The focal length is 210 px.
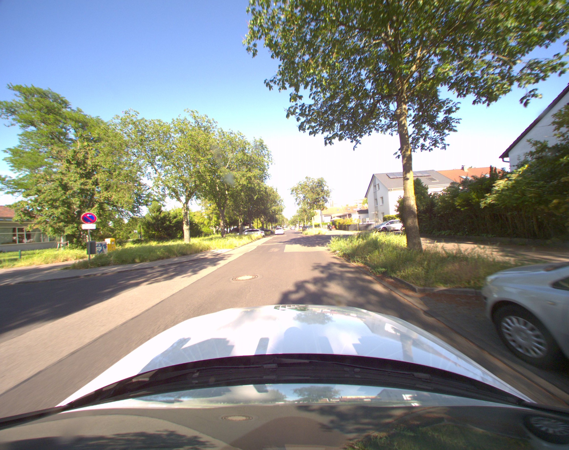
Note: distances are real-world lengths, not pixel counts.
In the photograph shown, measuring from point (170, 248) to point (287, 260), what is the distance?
26.9 ft

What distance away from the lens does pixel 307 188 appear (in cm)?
3423

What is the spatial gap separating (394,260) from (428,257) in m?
0.84

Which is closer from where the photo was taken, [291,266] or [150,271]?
[291,266]

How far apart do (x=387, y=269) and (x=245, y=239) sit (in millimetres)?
18810

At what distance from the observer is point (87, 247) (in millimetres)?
17485

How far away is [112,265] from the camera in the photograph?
11.0m

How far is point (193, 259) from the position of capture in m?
11.9

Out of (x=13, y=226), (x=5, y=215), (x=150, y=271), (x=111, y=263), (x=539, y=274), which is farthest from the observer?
(x=5, y=215)

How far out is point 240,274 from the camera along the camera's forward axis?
276 inches

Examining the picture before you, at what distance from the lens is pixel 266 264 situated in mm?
8642

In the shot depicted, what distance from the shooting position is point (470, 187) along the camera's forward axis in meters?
11.1

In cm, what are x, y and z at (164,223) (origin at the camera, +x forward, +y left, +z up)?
(2883, 1679, 9)

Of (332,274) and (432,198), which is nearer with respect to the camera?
(332,274)

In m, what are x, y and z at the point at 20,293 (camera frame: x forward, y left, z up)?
(6.49, 8.18, -2.09)

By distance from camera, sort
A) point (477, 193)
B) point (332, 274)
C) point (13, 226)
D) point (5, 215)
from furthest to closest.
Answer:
1. point (5, 215)
2. point (13, 226)
3. point (477, 193)
4. point (332, 274)

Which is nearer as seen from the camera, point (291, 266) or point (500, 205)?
point (291, 266)

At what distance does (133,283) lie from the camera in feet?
22.0

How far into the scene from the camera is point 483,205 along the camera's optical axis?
9985 mm

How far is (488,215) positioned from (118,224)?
52.3 metres

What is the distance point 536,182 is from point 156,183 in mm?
16835

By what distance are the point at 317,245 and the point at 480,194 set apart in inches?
385

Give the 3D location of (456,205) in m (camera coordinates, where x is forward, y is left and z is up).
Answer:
(11.75, -9.29, 0.98)
